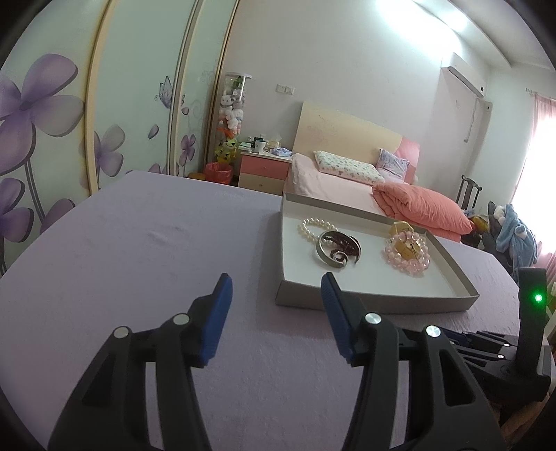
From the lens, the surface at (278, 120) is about 1.979 metres away.
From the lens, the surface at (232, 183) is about 2.095 metres away.
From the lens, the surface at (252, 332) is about 0.169 metres away.
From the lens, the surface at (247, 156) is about 1.833 metres away.
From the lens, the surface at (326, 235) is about 0.307 metres away.
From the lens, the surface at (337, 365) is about 0.152 metres away.
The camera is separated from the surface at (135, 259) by 0.202 metres.
